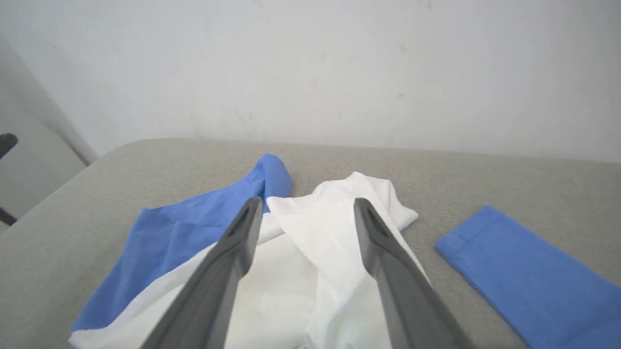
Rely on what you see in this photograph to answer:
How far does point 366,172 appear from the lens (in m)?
0.359

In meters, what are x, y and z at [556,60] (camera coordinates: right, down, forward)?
(0.397, -0.216, 0.369)

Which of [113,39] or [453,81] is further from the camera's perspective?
[113,39]

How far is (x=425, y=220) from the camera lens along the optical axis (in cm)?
27.4

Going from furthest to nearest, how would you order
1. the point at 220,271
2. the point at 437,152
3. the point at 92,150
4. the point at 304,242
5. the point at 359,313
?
the point at 92,150
the point at 437,152
the point at 304,242
the point at 359,313
the point at 220,271

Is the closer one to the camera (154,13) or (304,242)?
(304,242)

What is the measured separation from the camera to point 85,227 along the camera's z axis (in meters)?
0.339

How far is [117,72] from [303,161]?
597 millimetres

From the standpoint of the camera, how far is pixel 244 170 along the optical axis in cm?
40.0

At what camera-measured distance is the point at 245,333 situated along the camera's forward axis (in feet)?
0.569

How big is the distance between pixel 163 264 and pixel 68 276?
138mm

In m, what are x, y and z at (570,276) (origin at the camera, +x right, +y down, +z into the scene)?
(0.228, 0.074, 0.200)

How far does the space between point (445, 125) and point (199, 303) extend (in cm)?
54.1

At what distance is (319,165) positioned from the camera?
0.388m

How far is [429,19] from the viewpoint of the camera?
0.384m

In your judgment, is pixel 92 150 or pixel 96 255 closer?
pixel 96 255

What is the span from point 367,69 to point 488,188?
11.83 inches

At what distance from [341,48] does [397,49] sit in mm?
100

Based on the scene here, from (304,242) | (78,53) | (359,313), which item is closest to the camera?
(359,313)

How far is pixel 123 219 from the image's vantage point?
0.335 meters

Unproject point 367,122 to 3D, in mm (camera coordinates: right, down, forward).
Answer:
(122, -153, 523)

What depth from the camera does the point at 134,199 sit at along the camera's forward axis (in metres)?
0.371

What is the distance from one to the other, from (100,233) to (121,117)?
1.842ft
